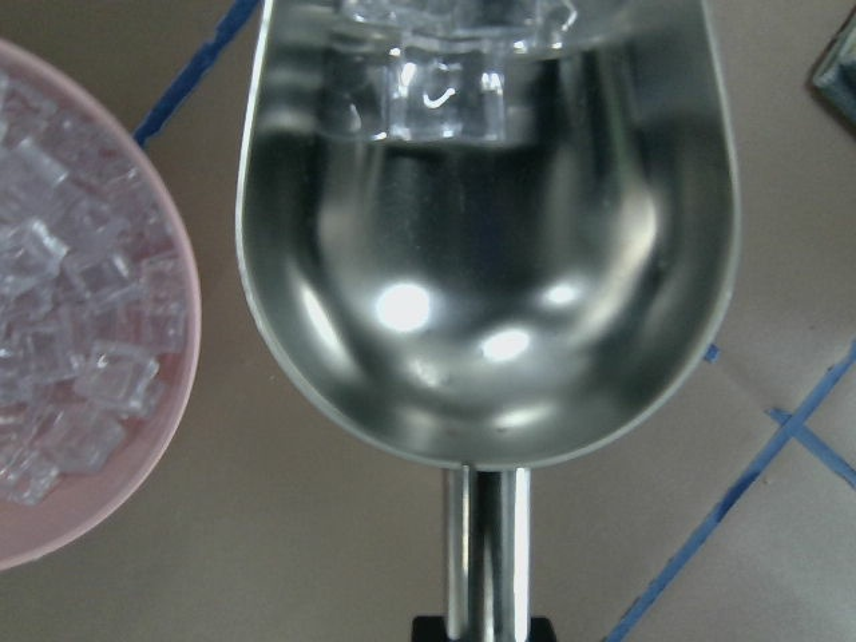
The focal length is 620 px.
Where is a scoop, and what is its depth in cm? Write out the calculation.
Position in the image: (488, 274)
Endpoints: (256, 321), (718, 321)
Size in pixels = 718 - 256 = 462 px
Actual size ≈ 10.0 cm
Distance = focal length × actual size / size in pixels = 620 × 10.0 / 462 = 13.4 cm
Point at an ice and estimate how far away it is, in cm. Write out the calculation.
Position in the image: (121, 371)
Endpoints: (85, 364), (150, 387)
Size in pixels = √((150 - 85)² + (387 - 364)²) = 69 px
Actual size ≈ 2.8 cm
Distance = focal length × actual size / size in pixels = 620 × 2.8 / 69 = 25.2 cm
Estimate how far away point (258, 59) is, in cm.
14.7
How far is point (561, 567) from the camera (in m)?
0.376
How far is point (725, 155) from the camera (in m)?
0.142
